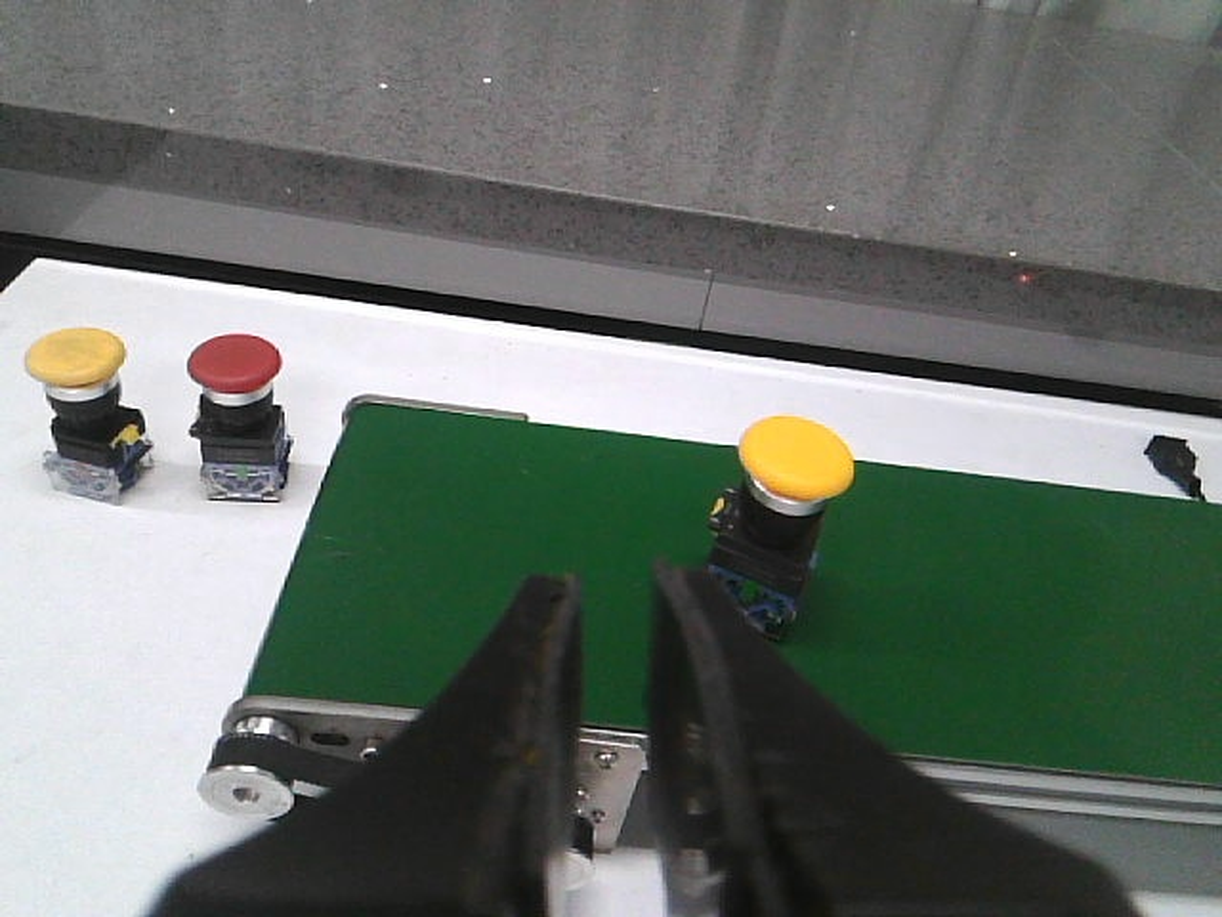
If the arm swaps the places of the red button seen at x=231, y=363 and the yellow button seen at x=795, y=457, which way does the yellow button seen at x=795, y=457 travel in the image, left or right? Left.
If the yellow button seen at x=795, y=457 were shoved to the left across the picture, would it head toward the edge or the middle? The middle.
Which half of a non-mirrored copy of this photo contains the red button seen at x=231, y=363, left or right? Left.
